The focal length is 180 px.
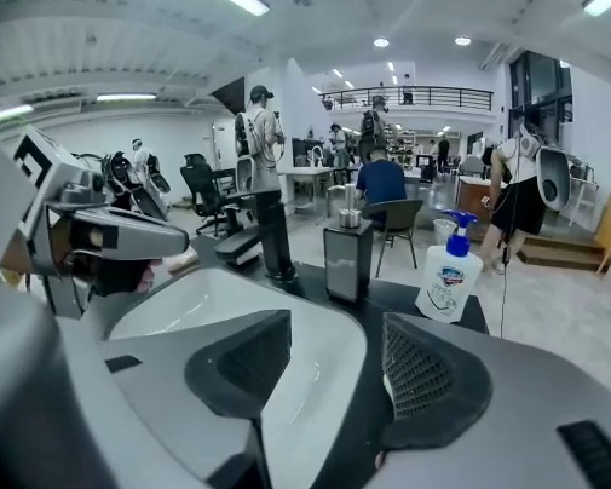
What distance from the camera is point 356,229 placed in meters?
0.250

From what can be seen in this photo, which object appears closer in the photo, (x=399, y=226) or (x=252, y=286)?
(x=252, y=286)

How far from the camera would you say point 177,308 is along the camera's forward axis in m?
0.329

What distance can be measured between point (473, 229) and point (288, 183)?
2.774m

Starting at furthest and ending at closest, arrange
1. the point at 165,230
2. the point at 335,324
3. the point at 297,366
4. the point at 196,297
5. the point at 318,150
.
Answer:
the point at 318,150 → the point at 196,297 → the point at 335,324 → the point at 297,366 → the point at 165,230

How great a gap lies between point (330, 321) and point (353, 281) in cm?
7.4

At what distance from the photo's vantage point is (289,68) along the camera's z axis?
7.310 ft

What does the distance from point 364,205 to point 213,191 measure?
1966 mm

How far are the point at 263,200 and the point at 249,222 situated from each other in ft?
9.229

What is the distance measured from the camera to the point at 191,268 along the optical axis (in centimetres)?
45.0

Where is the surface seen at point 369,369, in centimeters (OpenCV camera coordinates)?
(7.5, 16.1, 20.2)

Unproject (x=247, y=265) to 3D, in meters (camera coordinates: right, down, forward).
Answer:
(-0.139, 0.051, 0.441)

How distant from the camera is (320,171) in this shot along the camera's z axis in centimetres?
239.1

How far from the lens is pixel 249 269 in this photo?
428mm

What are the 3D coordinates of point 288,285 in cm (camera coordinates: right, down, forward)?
(-3.4, 8.1, 36.8)

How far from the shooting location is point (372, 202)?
57.27 inches

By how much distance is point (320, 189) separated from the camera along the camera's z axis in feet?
8.580

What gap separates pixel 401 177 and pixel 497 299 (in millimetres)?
1320

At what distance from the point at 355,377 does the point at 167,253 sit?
24.3cm

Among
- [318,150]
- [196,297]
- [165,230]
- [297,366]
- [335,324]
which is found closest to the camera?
[165,230]

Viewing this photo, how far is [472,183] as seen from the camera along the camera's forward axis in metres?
1.430

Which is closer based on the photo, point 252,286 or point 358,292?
point 358,292

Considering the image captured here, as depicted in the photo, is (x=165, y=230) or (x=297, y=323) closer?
(x=165, y=230)
